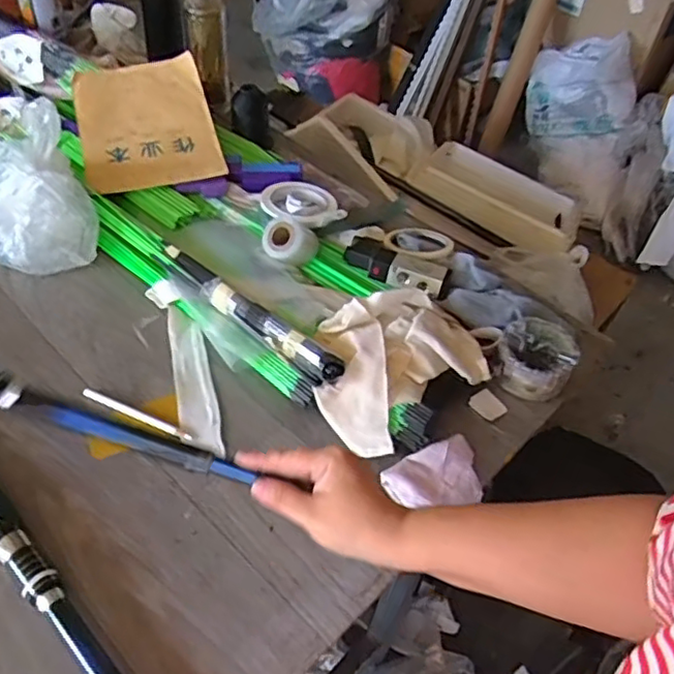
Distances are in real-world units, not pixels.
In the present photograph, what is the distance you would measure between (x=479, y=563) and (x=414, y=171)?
1.032 meters

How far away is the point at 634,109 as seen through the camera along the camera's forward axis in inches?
87.74

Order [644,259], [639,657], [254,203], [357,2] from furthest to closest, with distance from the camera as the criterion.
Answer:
[357,2], [644,259], [254,203], [639,657]

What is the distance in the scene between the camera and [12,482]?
1.913 ft

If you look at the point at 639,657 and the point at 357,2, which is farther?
the point at 357,2

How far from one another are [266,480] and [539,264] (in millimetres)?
767

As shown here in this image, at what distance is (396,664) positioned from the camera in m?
1.194

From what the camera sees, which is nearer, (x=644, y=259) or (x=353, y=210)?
(x=353, y=210)

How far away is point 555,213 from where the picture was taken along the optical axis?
1.474 m

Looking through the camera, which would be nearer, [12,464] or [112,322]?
[12,464]

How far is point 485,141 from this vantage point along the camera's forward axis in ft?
8.285

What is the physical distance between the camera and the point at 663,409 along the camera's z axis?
5.846 ft

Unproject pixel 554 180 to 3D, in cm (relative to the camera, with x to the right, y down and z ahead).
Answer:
(80.9, -58.2, 236.1)

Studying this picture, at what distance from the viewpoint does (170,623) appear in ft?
1.701

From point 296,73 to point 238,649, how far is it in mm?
2492

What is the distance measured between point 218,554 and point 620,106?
2.202 meters

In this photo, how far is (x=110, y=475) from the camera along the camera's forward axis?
23.52 inches

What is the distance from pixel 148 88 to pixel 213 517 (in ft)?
2.208

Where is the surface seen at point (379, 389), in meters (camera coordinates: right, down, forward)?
(0.043, 0.052, 0.635)

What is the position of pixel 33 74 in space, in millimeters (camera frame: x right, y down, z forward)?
(-487, -420, 1019)

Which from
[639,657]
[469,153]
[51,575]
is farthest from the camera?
[469,153]

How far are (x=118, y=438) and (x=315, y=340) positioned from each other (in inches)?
9.81

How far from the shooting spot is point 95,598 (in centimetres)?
52.9
